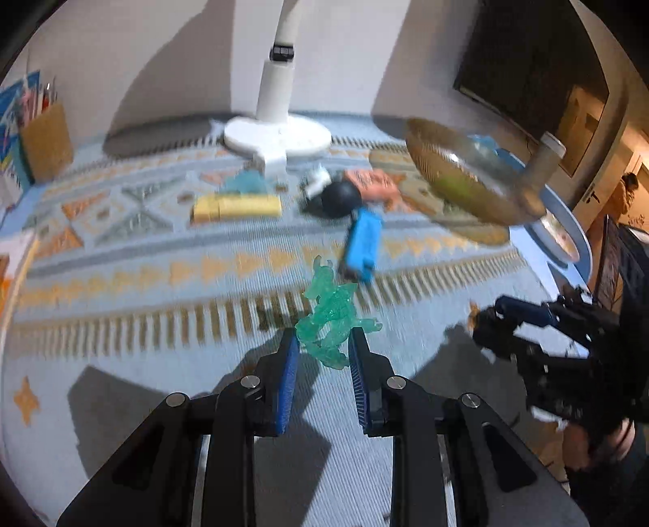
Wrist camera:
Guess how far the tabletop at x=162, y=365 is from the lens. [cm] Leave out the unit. 12.1
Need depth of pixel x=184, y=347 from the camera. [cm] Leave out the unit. 13.2
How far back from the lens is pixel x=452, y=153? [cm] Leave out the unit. 40.5
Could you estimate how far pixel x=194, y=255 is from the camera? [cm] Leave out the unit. 17.5
